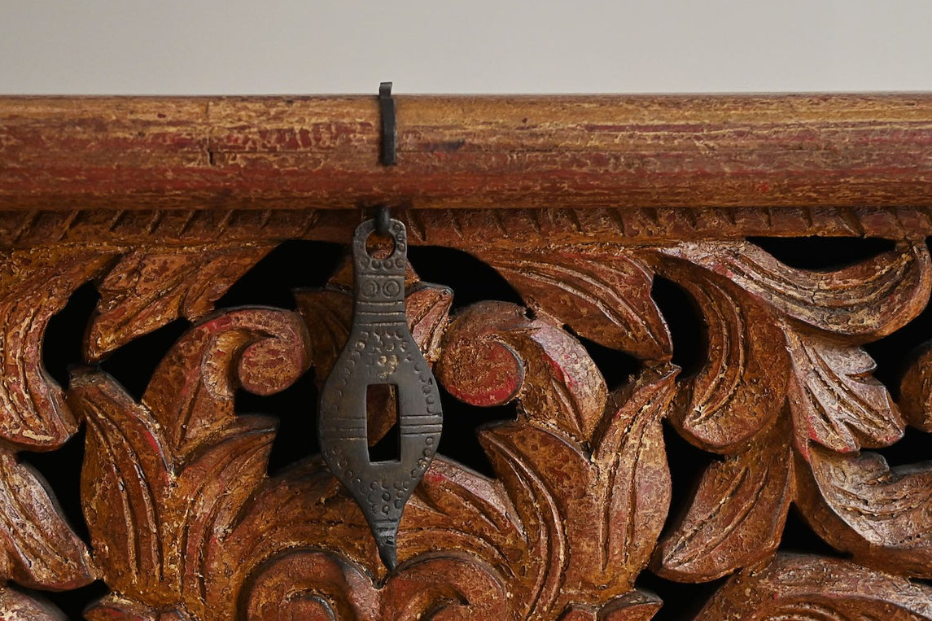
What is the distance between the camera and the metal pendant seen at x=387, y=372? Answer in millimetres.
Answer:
731 millimetres, roughly.
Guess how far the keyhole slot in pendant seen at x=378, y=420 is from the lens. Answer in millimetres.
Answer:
Roughly 767 millimetres.
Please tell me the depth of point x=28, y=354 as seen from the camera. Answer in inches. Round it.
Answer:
About 30 inches from the camera.
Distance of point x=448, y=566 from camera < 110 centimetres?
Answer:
Yes.
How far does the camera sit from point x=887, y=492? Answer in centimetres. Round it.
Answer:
Point x=887, y=492 sits about 79 centimetres away.
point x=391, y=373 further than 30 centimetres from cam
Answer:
Yes.
